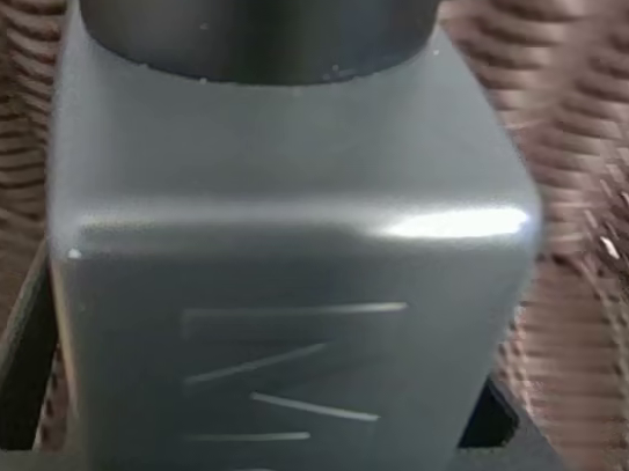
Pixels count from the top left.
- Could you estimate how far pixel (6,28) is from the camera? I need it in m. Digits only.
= 0.129
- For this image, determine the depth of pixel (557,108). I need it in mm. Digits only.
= 154
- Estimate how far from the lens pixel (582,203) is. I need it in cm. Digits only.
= 18.2
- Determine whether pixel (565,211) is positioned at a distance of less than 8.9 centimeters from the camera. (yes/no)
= no
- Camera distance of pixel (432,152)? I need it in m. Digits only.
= 0.055
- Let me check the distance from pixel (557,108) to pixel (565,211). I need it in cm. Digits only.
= 3.6
